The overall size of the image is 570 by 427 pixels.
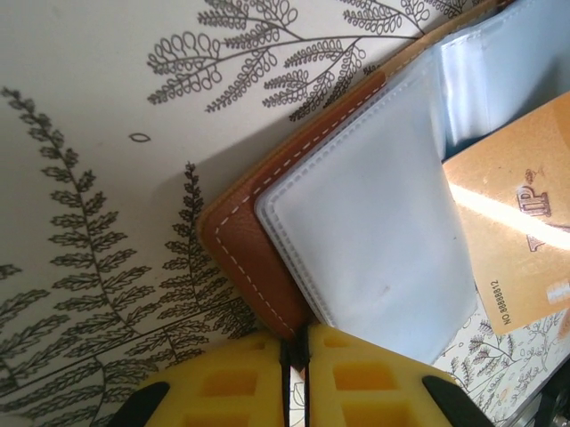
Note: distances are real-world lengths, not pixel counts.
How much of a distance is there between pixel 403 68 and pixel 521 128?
4.6cm

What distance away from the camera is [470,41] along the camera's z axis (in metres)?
0.09

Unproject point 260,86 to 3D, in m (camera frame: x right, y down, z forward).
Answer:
(-0.006, -0.026, 0.070)

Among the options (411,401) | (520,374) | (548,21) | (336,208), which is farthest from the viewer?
(520,374)

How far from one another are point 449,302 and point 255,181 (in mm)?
88

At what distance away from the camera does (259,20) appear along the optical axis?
0.07 metres

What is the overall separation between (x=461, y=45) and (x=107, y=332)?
10.8 centimetres

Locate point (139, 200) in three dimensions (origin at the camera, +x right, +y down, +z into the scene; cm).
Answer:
(-2.7, -0.2, 6.3)

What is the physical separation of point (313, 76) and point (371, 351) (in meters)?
0.06

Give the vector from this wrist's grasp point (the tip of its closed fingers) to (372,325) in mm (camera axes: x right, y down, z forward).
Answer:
(22, -3, 3)

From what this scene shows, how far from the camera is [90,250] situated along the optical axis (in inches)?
2.39

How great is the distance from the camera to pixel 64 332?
6.2 cm

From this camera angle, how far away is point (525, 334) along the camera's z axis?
0.21 metres

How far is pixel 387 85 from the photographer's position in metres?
0.08

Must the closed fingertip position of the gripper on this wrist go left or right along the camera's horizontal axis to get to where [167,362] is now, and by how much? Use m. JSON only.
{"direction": "left", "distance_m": 0.028}

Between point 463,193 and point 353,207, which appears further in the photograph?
point 463,193

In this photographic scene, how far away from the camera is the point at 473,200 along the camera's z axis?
0.11 meters

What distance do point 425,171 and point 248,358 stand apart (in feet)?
0.22

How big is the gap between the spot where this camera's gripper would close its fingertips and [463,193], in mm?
69

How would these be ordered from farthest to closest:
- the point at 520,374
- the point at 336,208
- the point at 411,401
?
the point at 520,374, the point at 336,208, the point at 411,401

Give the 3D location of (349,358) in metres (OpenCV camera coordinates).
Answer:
(0.013, 0.030, 0.070)

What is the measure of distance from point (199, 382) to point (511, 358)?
8.64 inches

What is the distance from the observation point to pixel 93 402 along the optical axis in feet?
0.23

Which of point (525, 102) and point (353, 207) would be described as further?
point (525, 102)

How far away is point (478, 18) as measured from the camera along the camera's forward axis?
3.76 inches

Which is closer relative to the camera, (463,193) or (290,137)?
(290,137)

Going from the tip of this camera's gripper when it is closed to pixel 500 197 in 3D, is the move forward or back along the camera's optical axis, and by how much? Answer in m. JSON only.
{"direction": "forward", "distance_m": 0.018}
